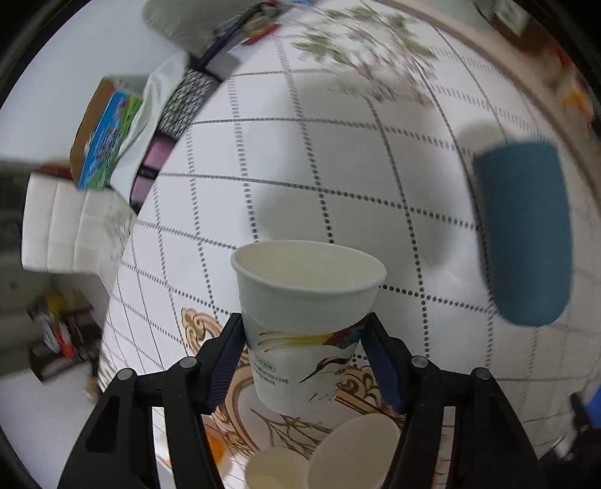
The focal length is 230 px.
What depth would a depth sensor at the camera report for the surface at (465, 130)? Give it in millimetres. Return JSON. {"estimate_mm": 146}
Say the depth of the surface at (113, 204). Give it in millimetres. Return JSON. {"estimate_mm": 662}
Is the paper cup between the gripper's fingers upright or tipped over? upright
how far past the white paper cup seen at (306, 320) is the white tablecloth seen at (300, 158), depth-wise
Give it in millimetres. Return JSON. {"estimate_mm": 115}
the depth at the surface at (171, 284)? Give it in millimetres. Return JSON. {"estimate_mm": 239}
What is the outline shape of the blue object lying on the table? rounded rectangle
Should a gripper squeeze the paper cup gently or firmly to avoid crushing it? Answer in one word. gently
